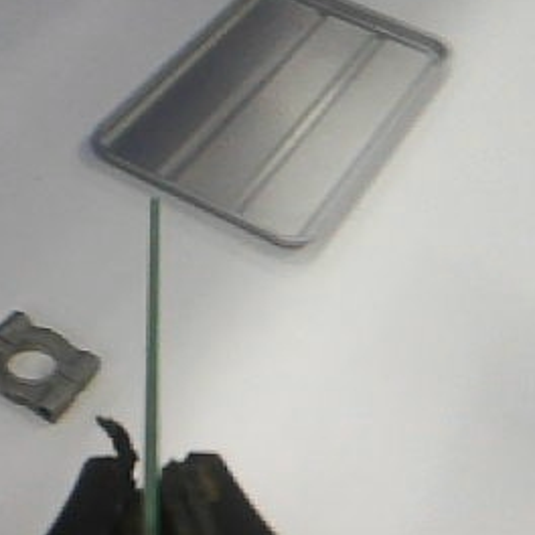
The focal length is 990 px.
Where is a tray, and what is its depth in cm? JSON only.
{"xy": [274, 118], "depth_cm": 61.4}
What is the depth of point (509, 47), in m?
0.697
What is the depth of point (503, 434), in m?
0.480
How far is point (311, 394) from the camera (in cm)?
48.3
